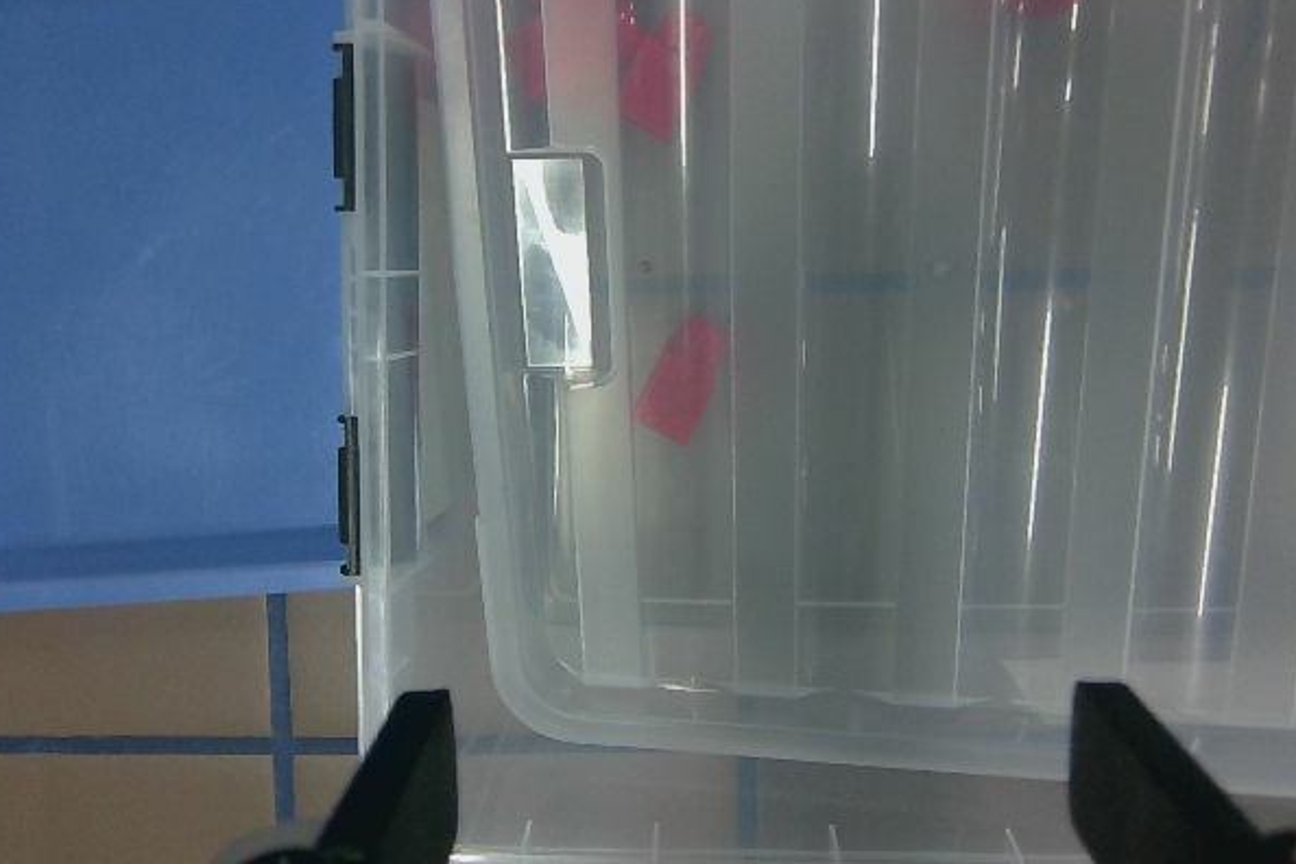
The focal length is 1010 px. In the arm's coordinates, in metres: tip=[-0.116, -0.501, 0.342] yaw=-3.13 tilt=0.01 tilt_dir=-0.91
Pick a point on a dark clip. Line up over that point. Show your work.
Dark clip: pixel (345, 145)
Spot straight below the gripper: (709, 394)
Gap right in the image ≈ -0.117 m
Gap up in the image ≈ 0.106 m
Image right, in the arm's axes = (cos(yaw), sin(yaw)) = (cos(-3.13), sin(-3.13)) = (-1.000, -0.012)
Image up, in the arm's axes = (-sin(yaw), cos(yaw)) = (0.012, -1.000)
Move = gap right × image right + gap up × image up = -0.117 × (-1.000, -0.012) + 0.106 × (0.012, -1.000) = (0.118, -0.105) m
Goal = tip + move = (-0.116, -0.501) + (0.118, -0.105) = (0.002, -0.606) m
Distance to move = √(0.118² + (-0.105)²) = 0.158 m
Lined up before the move (within 0.02 m)? 0.158 ≥ 0.02, so no
